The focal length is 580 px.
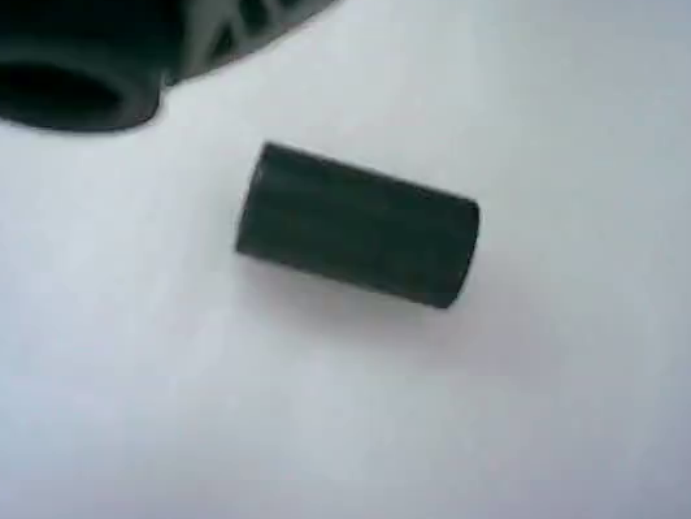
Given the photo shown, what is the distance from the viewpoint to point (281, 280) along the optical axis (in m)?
0.220

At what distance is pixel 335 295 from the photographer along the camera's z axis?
0.222 m

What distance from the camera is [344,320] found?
0.735 ft

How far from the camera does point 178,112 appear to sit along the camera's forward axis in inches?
8.07

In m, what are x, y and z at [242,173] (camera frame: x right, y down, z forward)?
(-0.037, -0.031, 0.210)

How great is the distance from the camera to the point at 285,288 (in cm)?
22.1

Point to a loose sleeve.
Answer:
[355,225]

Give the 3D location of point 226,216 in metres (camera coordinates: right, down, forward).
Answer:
(-0.044, -0.016, 0.214)

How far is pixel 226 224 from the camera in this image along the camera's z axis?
0.703 feet

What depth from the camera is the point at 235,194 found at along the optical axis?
0.212m

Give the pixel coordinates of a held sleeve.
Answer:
[51,81]

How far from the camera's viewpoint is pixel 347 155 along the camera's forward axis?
210mm
